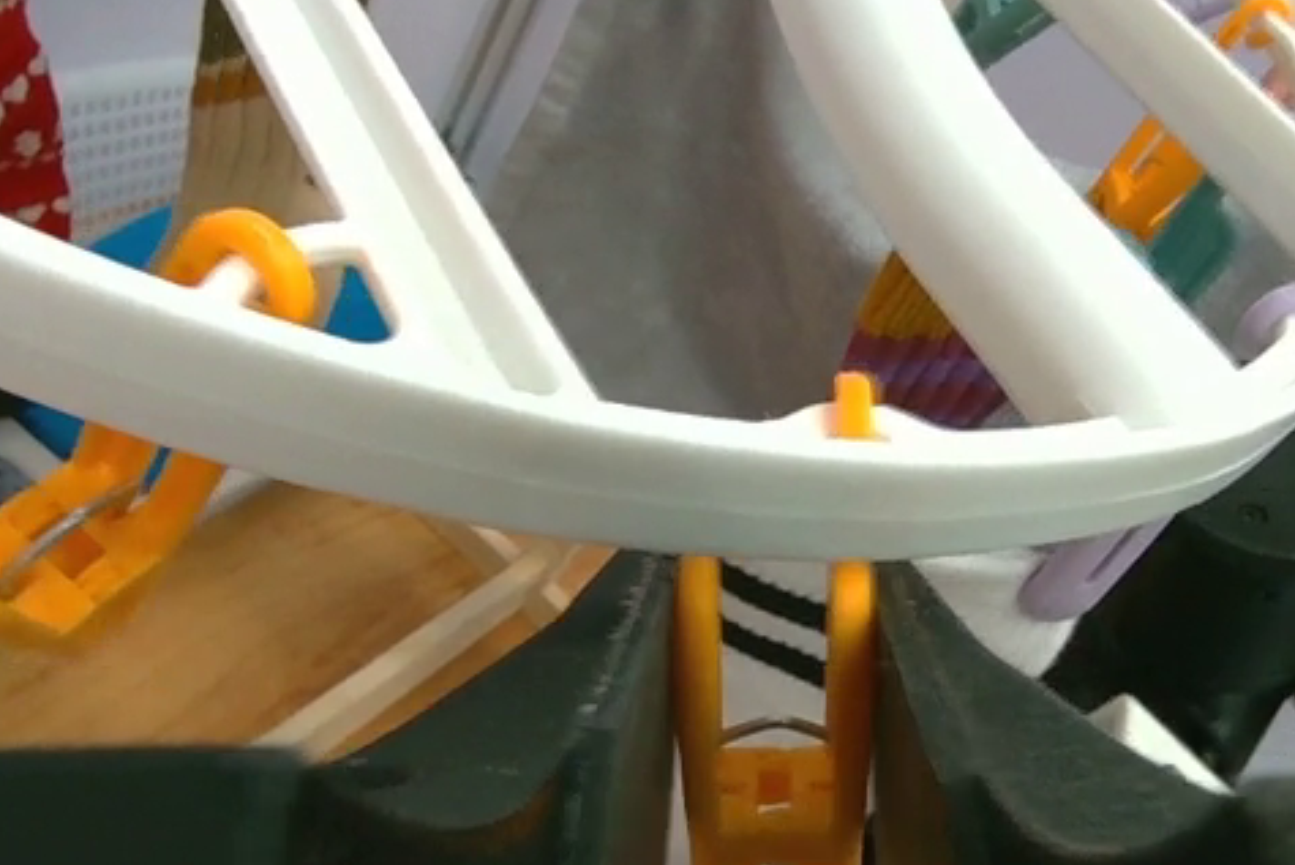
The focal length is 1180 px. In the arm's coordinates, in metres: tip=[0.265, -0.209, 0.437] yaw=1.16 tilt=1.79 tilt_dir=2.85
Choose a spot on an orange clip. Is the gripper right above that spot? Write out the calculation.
Orange clip: pixel (772, 798)
Going straight down, the gripper lands: below the picture
Error right in the picture ≈ -0.002 m
Error up in the picture ≈ -0.038 m, after correcting for the viewing angle (in raw pixels, the point is above the landing spot)
Picture right, in the arm's axes = (cos(yaw), sin(yaw)) = (cos(1.16), sin(1.16)) = (0.399, 0.917)
Picture up, in the arm's axes = (-sin(yaw), cos(yaw)) = (-0.917, 0.399)
Move = error right × picture right + error up × picture up = -0.002 × (0.399, 0.917) + (-0.038) × (-0.917, 0.399) = (0.034, -0.017) m
Goal = tip + move = (0.265, -0.209) + (0.034, -0.017) = (0.299, -0.226) m
Length of the move = √(0.034² + (-0.017)²) = 0.038 m
Lined up (within 0.02 m)? 0.038 ≥ 0.02, so no
